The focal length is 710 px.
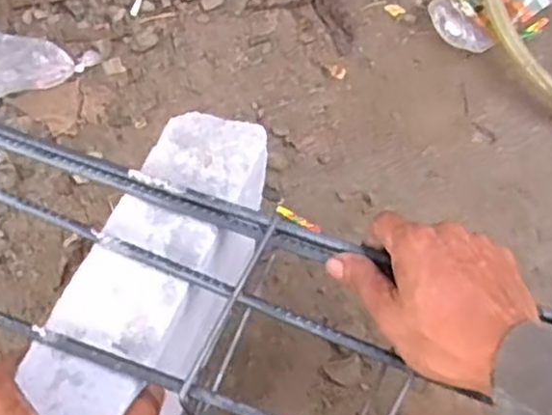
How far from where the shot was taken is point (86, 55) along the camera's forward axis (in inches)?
32.09

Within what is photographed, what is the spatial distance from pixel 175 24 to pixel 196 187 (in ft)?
1.30

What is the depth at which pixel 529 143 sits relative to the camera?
76.9cm

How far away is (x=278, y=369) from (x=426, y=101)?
34.5 centimetres

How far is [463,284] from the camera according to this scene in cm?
41.4

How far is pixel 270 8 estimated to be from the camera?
86.5 cm

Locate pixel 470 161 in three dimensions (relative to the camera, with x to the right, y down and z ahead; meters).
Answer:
(0.212, -0.050, 0.765)

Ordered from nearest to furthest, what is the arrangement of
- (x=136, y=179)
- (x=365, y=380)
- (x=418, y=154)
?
(x=136, y=179), (x=365, y=380), (x=418, y=154)

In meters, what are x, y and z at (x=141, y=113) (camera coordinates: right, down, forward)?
(-0.151, -0.106, 0.792)

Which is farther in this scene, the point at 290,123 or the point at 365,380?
the point at 290,123

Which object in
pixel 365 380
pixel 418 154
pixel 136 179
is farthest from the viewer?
pixel 418 154

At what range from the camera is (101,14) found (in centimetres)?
85.0

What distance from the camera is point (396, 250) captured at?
43.8 cm

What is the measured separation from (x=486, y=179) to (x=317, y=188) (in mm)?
181

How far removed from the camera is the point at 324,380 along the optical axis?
66.0cm

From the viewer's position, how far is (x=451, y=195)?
0.74 m

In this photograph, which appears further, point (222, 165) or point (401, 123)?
point (401, 123)

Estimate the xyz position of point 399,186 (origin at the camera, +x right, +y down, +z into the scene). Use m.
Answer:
(0.131, -0.022, 0.749)

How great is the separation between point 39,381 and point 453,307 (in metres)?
0.26

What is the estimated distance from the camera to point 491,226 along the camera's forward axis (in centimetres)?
73.0

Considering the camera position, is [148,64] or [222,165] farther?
[148,64]

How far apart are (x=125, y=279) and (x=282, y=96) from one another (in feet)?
1.26

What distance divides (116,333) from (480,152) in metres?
0.47
